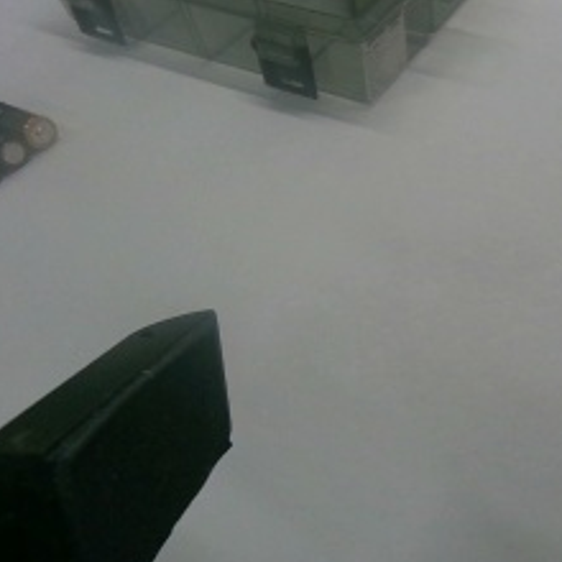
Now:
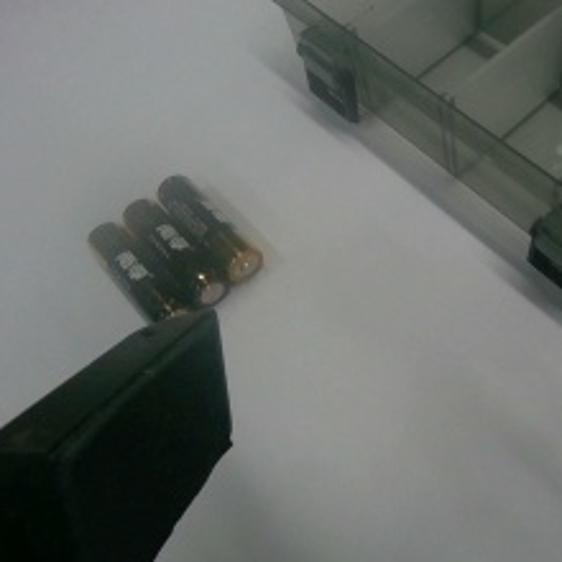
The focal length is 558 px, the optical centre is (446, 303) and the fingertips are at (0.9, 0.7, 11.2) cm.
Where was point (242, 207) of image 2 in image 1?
[34, 110]
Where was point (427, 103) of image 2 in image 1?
out of view
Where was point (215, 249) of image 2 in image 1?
[9, 121]
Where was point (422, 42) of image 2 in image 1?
out of view
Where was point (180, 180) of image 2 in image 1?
out of view
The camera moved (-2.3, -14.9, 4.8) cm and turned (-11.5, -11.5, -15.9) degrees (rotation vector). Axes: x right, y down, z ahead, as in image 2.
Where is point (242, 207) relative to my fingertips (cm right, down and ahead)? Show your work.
Match in image 1: (34, 110)
Lens distortion: small
Corrected for the turn = (34, 110) rotated by (11.5, 11.5, 15.9) degrees = (232, -89)
Parallax in y = -89 - 207 = -296 px
Pixels from centre = -89 - 303 = -392 px
Depth = (focal length * move down - pixels from centre * move ahead) / parallax = (558 * (-14.9) - (-392) * 4.8) / (-296) = (-8314.2 - (-1881.6)) / (-296) = -6432.6 / (-296) = 21.7 cm
Right of the camera = (x - centre x) * depth / focal length = (242 - 446) * 21.7 / 558 = -7.9 cm
Down from the camera = (y - centre y) * depth / focal length = (207 - 303) * 21.7 / 558 = -3.7 cm
From the fingertips = (right, down, depth) - fingertips = (-7.9, -3.7, 21.7) - (0.9, 0.7, 11.2) = (-8.8, -4.4, 10.5) cm
Between the fingers? no
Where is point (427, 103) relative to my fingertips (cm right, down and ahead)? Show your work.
Match in image 1: out of view, so can't triangulate
Depth ≈ 18.3 cm
Right of the camera = (x - centre x) * depth / focal length = (427 - 446) * 18.3 / 558 = -0.6 cm
Down from the camera = (y - centre y) * depth / focal length = (103 - 303) * 18.3 / 558 = -6.6 cm
From the fingertips = (right, down, depth) - fingertips = (-0.6, -6.6, 18.3) - (0.9, 0.7, 11.2) = (-1.5, -7.3, 7.1) cm
Between the fingers? no
